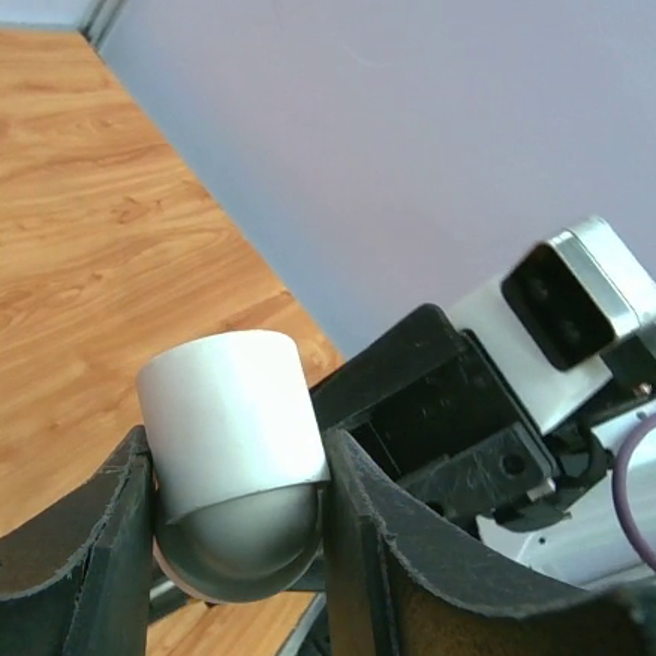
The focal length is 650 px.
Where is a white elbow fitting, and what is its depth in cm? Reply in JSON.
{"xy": [222, 390], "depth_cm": 11.7}
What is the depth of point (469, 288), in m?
0.783
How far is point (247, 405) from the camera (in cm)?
11.6
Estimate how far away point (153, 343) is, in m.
0.639
